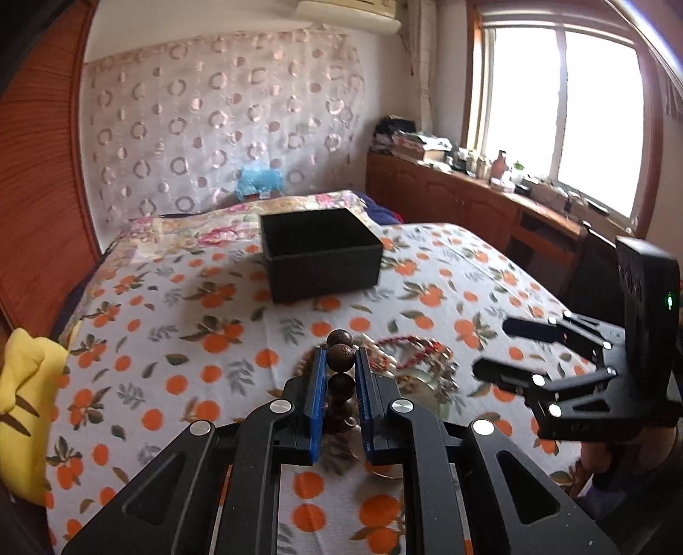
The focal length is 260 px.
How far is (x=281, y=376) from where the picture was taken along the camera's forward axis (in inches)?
8.20

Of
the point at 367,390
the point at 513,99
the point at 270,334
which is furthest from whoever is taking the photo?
the point at 513,99

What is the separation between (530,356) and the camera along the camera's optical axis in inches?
9.21

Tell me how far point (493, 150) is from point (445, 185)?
0.67 metres

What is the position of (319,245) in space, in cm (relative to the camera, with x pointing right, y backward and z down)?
(-3.3, -38.9, -6.8)

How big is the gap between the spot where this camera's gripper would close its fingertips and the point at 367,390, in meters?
0.04

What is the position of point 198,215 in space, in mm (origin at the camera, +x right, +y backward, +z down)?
(-786, -1257, -413)

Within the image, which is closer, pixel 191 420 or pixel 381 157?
pixel 191 420

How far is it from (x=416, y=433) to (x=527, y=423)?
0.19 metres

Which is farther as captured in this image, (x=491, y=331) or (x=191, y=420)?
(x=491, y=331)

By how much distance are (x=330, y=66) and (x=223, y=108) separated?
0.93 metres

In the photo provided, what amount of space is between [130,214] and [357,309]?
221.4cm

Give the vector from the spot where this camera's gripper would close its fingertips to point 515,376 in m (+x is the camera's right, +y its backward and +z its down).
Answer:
(0.109, -0.001, 0.019)

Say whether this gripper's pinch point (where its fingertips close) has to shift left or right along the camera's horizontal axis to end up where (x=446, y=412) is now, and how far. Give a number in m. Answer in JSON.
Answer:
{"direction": "right", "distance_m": 0.086}

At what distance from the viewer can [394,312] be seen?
0.933ft

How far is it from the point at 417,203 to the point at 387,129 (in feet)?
2.48

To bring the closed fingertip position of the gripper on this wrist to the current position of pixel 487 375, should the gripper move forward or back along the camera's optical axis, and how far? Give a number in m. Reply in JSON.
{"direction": "forward", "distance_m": 0.019}

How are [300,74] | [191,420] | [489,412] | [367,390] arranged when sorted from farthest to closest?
[300,74] → [489,412] → [191,420] → [367,390]

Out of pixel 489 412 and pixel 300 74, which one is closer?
pixel 489 412

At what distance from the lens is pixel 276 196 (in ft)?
6.08

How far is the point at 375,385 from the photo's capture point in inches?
3.75

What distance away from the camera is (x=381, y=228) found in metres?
0.46

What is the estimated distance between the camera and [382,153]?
2021 mm

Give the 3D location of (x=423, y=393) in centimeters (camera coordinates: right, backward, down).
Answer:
(6.9, -20.2, 8.7)

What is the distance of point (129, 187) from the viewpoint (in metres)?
1.43

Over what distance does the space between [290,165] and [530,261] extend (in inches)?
77.26

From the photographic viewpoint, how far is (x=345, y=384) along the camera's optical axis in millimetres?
117
